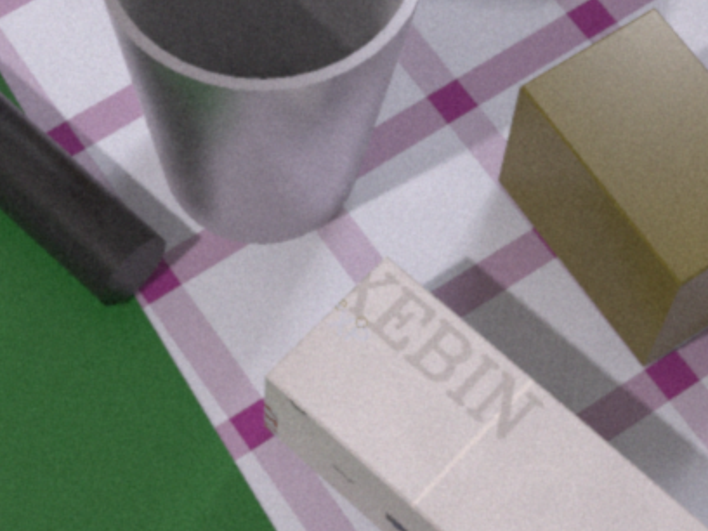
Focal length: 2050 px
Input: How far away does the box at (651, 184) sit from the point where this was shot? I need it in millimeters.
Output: 532 millimeters
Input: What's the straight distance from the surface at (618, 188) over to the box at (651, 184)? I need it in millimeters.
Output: 9 millimeters
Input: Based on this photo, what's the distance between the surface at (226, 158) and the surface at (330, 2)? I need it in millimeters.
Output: 67 millimeters
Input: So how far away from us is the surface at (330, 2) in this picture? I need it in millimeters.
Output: 563 millimeters
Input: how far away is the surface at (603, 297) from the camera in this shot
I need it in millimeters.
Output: 570 millimeters
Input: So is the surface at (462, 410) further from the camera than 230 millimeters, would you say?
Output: yep
